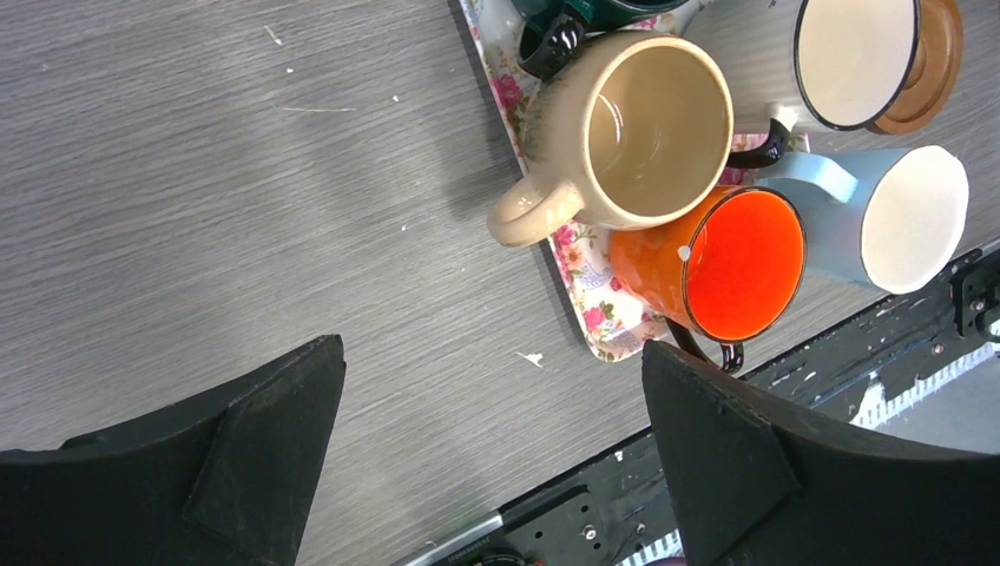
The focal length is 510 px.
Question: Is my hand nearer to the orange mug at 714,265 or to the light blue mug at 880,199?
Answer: orange mug

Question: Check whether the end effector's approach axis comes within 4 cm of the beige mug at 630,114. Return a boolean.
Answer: False

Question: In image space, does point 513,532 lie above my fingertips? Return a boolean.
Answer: False

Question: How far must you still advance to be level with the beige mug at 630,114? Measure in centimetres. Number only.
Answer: 18.4

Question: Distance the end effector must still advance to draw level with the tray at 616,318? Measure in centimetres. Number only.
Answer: 13.5

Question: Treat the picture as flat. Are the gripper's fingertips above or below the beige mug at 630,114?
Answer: Below

